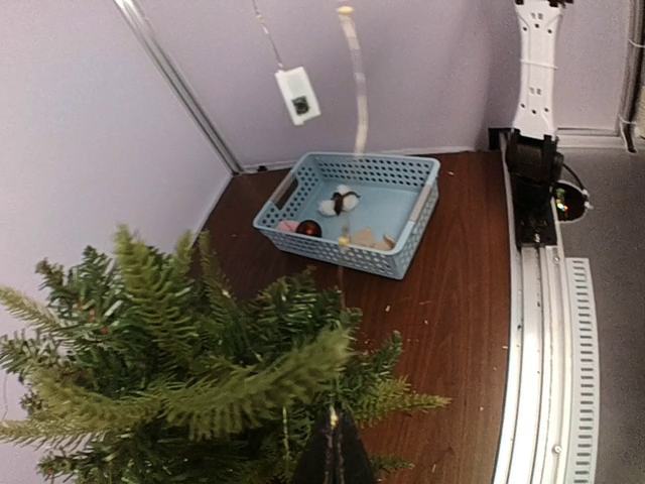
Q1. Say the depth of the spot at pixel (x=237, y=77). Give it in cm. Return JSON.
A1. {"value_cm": 71.8}

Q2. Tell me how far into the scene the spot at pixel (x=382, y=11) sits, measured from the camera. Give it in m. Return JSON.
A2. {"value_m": 0.520}

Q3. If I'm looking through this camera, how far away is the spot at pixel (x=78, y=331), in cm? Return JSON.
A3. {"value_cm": 13.2}

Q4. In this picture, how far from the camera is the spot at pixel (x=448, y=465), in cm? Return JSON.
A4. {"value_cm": 33.8}

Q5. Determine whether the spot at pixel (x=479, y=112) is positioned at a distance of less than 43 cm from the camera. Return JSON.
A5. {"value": false}

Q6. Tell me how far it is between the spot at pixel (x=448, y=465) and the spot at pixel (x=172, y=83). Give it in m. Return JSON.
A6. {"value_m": 0.970}

